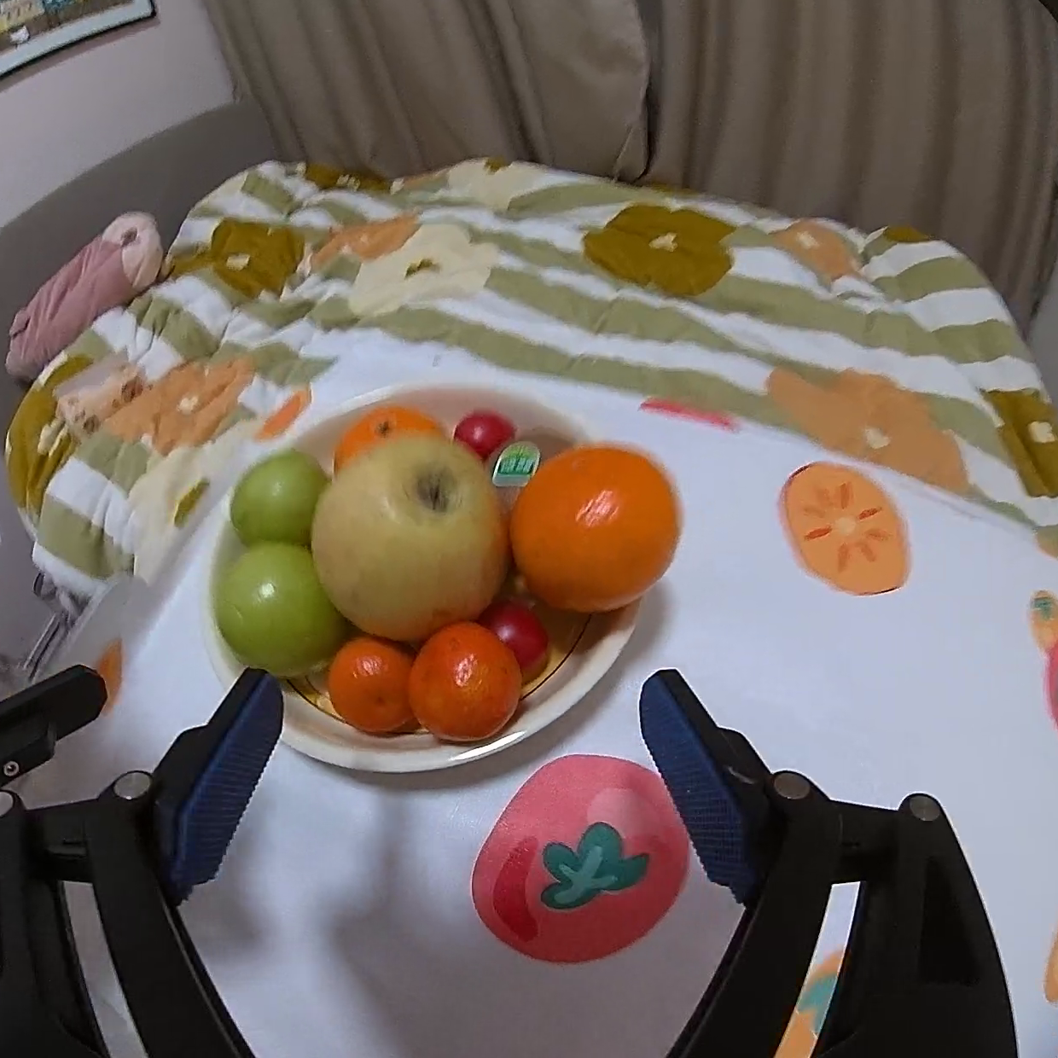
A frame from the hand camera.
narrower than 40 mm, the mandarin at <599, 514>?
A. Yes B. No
B
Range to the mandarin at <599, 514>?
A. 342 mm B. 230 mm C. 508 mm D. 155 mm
D
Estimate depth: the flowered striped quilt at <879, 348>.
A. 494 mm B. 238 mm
A
